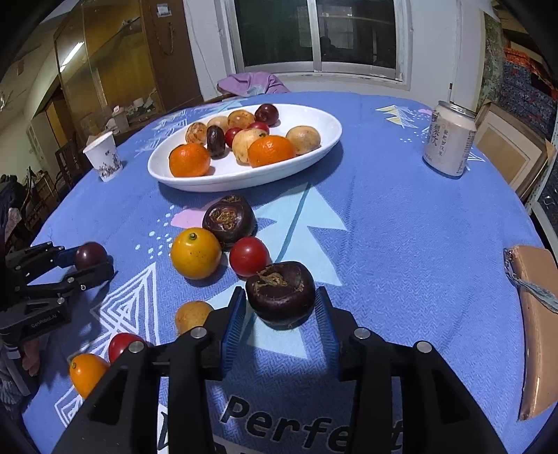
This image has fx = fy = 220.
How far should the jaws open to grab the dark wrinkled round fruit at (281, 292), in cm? Roughly 3.8 cm.
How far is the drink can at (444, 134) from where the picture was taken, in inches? Roughly 7.0 in.
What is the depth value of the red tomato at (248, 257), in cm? Roughly 13.4 cm.
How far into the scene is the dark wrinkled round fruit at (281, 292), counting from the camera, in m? Roughly 0.115 m.
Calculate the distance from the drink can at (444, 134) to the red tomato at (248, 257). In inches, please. Roughly 10.1 in.
